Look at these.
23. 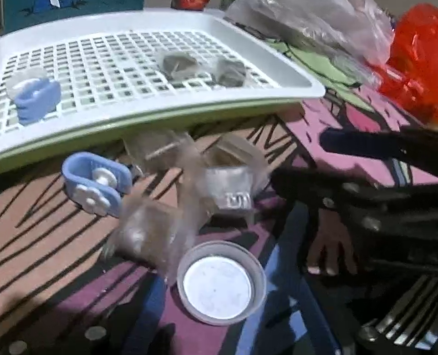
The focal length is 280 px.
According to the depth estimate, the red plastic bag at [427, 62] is 0.34 metres from the camera.
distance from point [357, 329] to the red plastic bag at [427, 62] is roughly 0.47 metres
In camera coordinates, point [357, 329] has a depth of 0.07 metres.
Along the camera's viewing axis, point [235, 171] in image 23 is 0.15 metres out.
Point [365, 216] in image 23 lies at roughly 0.10 metres from the camera.
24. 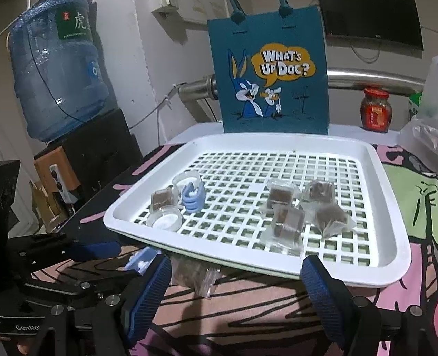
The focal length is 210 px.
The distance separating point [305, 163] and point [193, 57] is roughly 0.60 metres.
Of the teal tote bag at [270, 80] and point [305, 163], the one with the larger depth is the teal tote bag at [270, 80].
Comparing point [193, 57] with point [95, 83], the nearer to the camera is point [95, 83].
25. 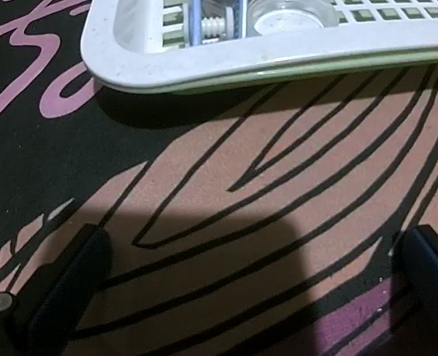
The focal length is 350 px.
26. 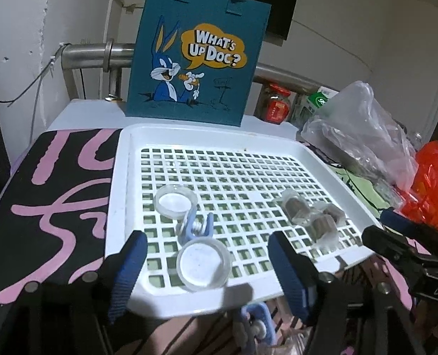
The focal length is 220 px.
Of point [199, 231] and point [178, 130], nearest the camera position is point [199, 231].
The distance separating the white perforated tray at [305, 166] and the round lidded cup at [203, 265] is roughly 0.29 metres.
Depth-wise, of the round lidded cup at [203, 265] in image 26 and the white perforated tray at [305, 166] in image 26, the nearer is the round lidded cup.
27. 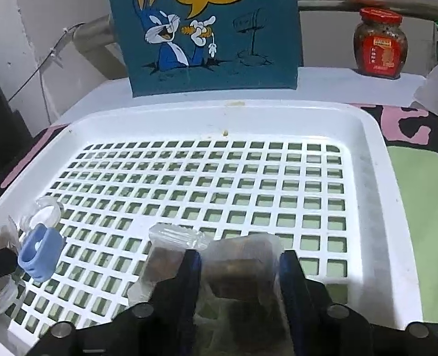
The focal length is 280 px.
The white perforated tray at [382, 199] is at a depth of 0.13 metres.
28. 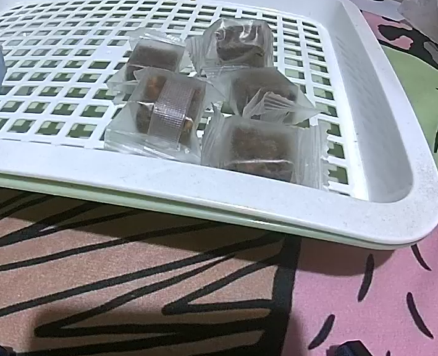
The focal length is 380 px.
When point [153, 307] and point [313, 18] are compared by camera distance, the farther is point [313, 18].
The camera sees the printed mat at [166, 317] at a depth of 0.12 metres.
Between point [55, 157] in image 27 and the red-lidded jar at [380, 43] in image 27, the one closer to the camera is point [55, 157] in image 27.
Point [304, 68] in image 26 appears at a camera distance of 1.72 metres.
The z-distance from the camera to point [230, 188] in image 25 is 0.13 metres.
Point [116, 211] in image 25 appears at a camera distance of 0.13 metres.
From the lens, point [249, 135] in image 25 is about 0.14 metres away.
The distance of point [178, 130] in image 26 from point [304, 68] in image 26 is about 1.89 metres.
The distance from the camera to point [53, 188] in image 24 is 0.44 metres.
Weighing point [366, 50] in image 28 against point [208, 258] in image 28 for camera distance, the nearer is point [208, 258] in image 28.
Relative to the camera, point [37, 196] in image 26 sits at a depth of 0.18 metres.
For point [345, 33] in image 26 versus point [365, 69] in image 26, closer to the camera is point [345, 33] in image 26.
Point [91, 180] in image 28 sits 0.11 metres from the camera.
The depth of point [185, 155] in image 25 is 0.14 metres.
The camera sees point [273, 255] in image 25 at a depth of 0.12 metres.
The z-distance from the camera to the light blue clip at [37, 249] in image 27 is 0.16 metres.
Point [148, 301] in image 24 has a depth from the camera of 0.08 metres.
